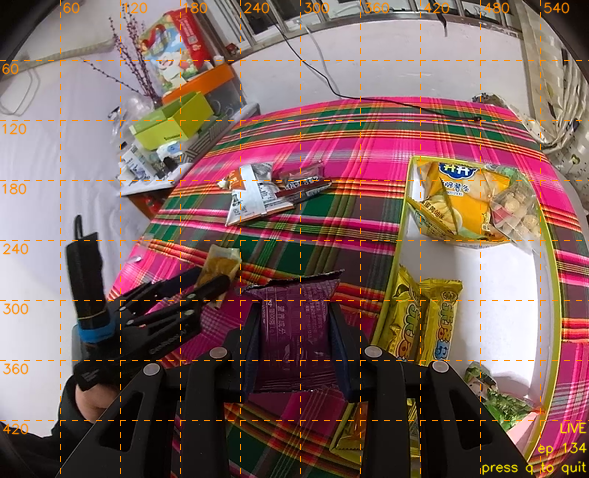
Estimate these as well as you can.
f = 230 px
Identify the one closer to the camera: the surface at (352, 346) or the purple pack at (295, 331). Depth-wise, of the surface at (352, 346) and the purple pack at (295, 331), the nearer is the surface at (352, 346).
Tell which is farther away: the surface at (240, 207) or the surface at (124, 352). Of the surface at (240, 207) and the surface at (124, 352), the one sitting further away is the surface at (240, 207).
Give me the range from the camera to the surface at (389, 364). The distance between the camera and the surface at (389, 364) comes out to 69 mm.
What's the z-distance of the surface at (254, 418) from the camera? Relative to the camera, the surface at (254, 418) sits at a depth of 152 mm.
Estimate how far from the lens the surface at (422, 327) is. From the viewpoint of this photo, the surface at (422, 327) is 131 mm away.
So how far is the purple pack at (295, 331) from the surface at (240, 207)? In the real scene, the purple pack at (295, 331) and the surface at (240, 207) are separated by 199 mm, point to point.
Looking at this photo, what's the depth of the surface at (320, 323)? The surface at (320, 323) is at a depth of 106 mm.
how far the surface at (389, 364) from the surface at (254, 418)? Measured in 3D, the distance from the surface at (389, 364) to the surface at (254, 418) is 148 mm.
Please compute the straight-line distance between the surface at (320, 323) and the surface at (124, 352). From the surface at (320, 323) to the surface at (124, 352) it is 134 mm.
